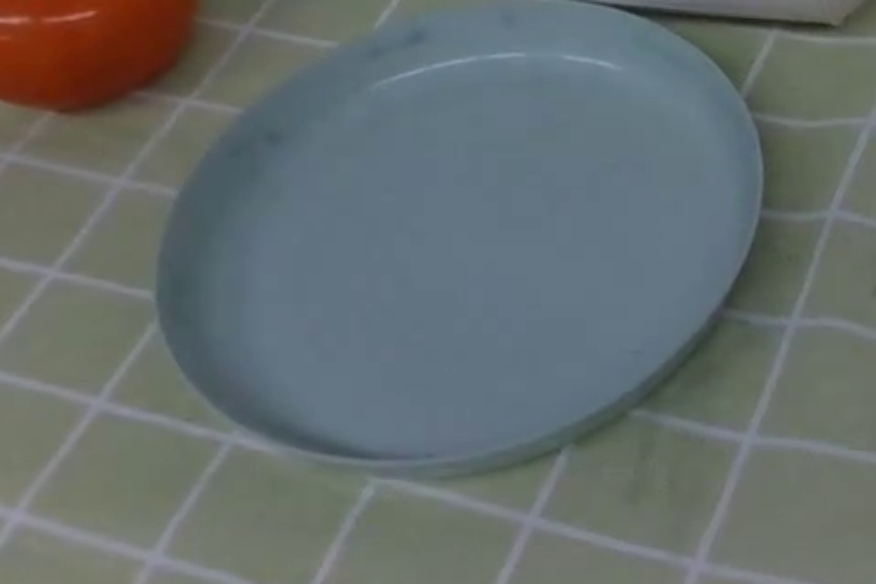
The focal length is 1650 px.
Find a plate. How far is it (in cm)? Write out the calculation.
Position in the image: (461, 233)
Opposite edges: (188, 378), (742, 101)
Apparent span = √((742 - 188)² + (378 - 101)²) = 619 px
Actual span ≈ 18.8 cm
Depth = focal length × actual span / apparent span = 1650 × 18.8 / 619 = 50.1 cm
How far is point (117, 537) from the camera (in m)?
0.470
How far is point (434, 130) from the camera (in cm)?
56.1
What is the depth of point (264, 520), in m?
0.466
